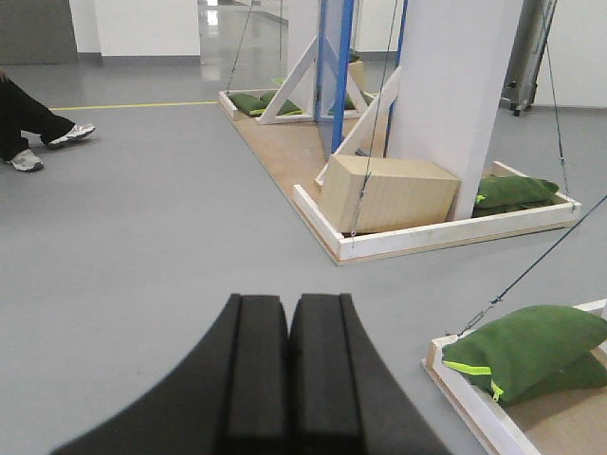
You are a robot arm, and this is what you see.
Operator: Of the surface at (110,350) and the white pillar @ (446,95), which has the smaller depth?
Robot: the surface at (110,350)
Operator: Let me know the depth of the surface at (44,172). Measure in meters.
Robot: 2.407 m
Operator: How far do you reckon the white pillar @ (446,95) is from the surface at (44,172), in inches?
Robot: 77.7 in
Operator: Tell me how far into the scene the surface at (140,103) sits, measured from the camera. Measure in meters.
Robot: 3.605 m
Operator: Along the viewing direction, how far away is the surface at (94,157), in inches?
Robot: 102.5 in
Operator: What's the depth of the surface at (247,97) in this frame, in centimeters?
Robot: 348.2 cm
